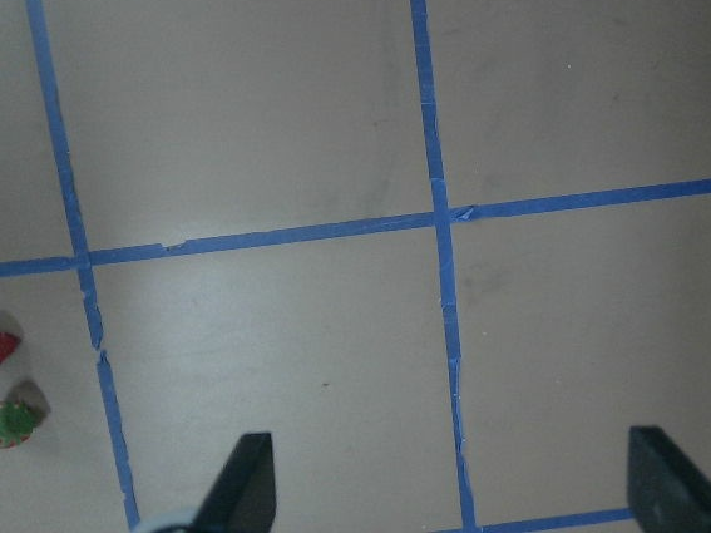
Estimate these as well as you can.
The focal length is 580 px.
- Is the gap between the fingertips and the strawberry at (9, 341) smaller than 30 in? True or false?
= true
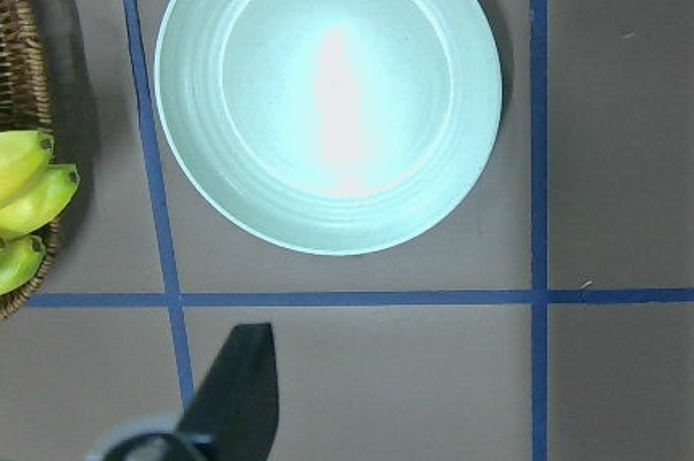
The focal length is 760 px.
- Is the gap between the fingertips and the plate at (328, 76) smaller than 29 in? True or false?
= true
